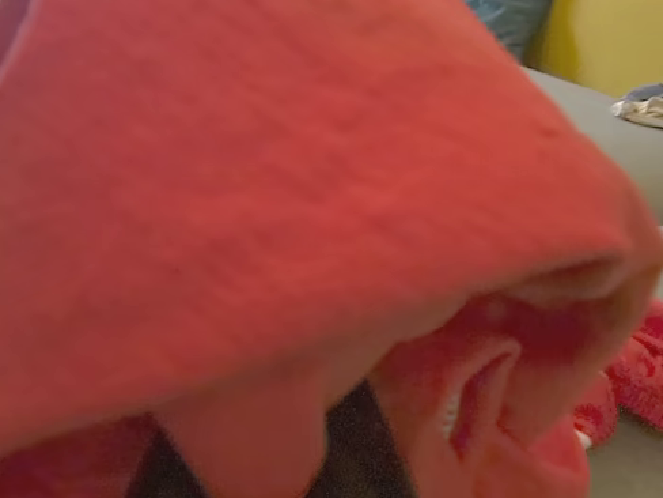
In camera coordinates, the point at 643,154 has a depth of 939 mm.
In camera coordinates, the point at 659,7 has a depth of 1352 mm.
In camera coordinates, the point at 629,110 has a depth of 1075 mm.
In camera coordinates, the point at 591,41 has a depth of 1520 mm.
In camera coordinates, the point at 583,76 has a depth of 1538 mm.
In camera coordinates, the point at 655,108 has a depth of 1065 mm.
